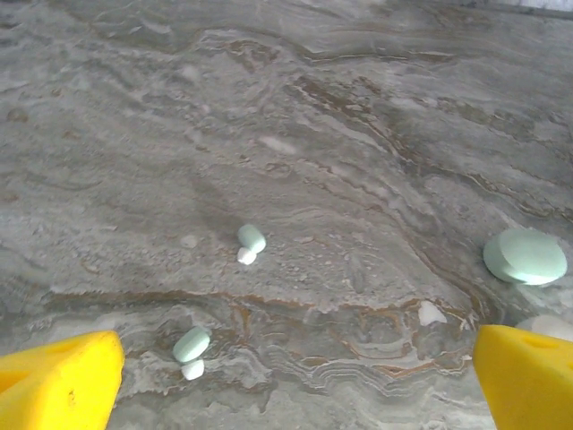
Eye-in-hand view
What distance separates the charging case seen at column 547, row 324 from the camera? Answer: 24.3 cm
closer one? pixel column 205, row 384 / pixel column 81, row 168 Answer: pixel column 205, row 384
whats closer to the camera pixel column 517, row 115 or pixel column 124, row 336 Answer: pixel column 124, row 336
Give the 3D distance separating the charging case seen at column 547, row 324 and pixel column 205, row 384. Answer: 23.3 cm
